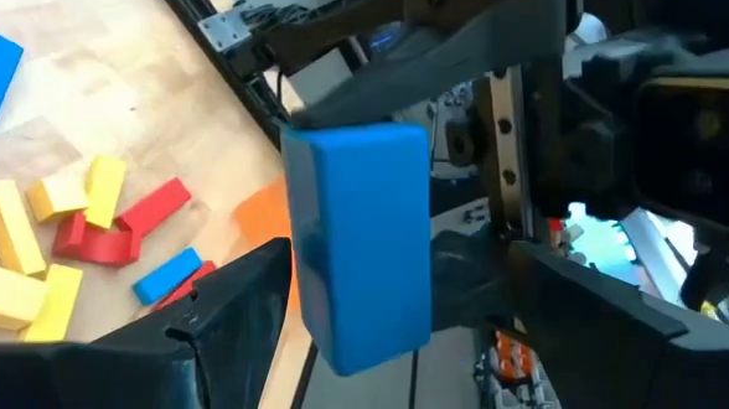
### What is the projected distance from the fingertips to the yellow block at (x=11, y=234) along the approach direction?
174 millimeters.

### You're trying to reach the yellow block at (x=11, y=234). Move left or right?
Left.

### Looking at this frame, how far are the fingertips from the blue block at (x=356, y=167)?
33 millimeters.

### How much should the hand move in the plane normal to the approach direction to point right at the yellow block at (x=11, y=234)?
Left: 278 millimeters and down: 79 millimeters.

